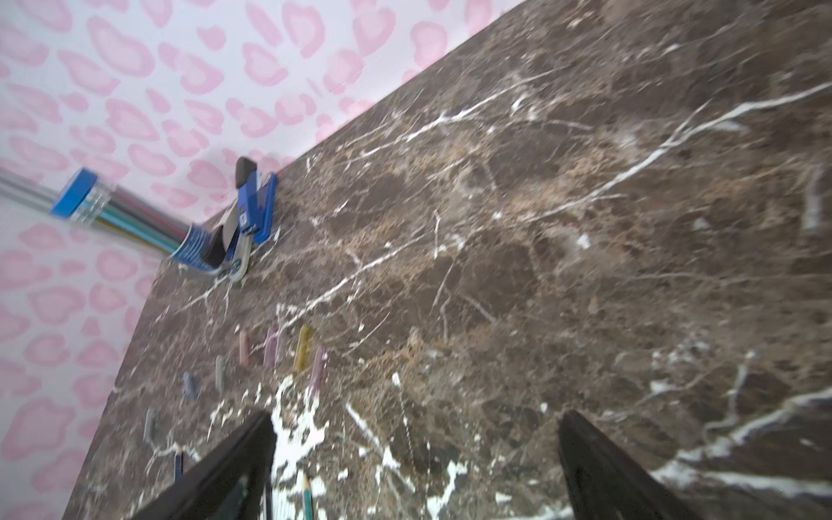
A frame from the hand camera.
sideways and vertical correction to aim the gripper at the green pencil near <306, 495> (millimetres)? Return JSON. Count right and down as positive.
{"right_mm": -95, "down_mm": 199}
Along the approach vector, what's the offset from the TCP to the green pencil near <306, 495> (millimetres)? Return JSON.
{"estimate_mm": 81}
